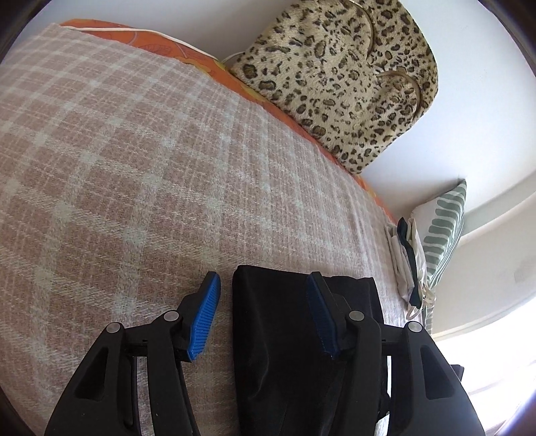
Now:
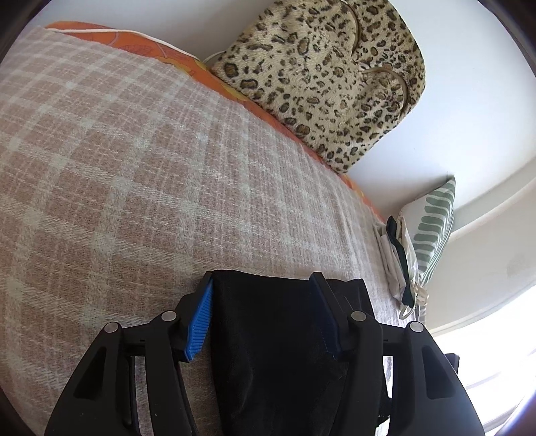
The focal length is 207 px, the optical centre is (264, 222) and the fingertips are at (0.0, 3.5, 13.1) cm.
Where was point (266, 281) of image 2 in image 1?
[282, 275]
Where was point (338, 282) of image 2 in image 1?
[349, 279]
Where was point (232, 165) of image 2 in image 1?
[254, 165]
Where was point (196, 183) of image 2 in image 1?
[221, 181]
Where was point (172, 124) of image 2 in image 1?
[197, 124]
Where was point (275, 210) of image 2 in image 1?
[293, 208]
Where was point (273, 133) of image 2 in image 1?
[291, 134]
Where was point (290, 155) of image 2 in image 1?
[307, 156]
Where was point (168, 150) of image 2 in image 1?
[194, 150]
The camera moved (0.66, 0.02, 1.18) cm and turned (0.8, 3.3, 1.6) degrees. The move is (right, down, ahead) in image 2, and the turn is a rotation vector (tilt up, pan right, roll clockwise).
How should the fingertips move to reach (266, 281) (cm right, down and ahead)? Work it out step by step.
Match in image 1: (282, 275)
Lens distortion: small
Corrected for the turn = (282, 275) rotated by (-0.8, -3.3, -1.6) degrees = (272, 278)
Parallax in x = 272 - 266 = 6 px, too small to triangulate
Depth: about 14.1 cm
Right of the camera = (x - centre x) * depth / focal length = (266 - 264) * 14.1 / 207 = 0.1 cm
Down from the camera = (y - centre y) * depth / focal length = (281 - 222) * 14.1 / 207 = 4.0 cm
From the fingertips = (right, down, depth) - fingertips = (0.1, 4.0, 14.1) - (0.0, 3.5, 13.1) = (0.1, 0.5, 1.0) cm
If I closed now, would that point be between the fingertips? maybe
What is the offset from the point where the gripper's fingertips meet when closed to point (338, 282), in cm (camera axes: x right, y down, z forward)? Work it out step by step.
Match in image 1: (349, 279)
Lens distortion: small
Corrected for the turn = (349, 279) rotated by (-0.8, -3.3, -1.6) degrees = (337, 279)
Parallax in y = 279 - 282 = -3 px, too small to triangulate
Depth: about 20.3 cm
Right of the camera: about 7.8 cm
Down from the camera: about 6.3 cm
From the fingertips = (right, down, depth) - fingertips = (7.8, 6.3, 20.3) - (0.0, 3.5, 13.1) = (7.8, 2.8, 7.2) cm
If I closed now, would that point be between the fingertips? no
